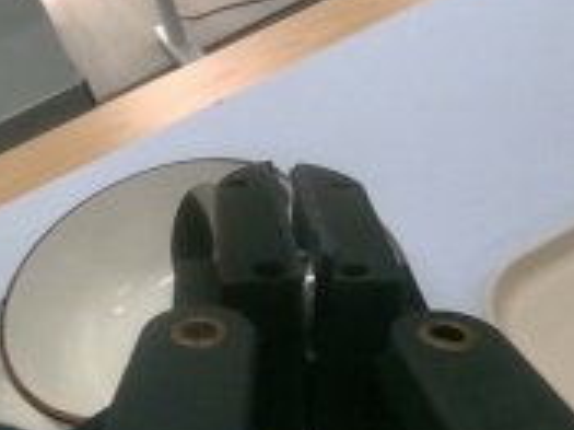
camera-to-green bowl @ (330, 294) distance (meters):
Green bowl not visible
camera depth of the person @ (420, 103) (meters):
Not visible
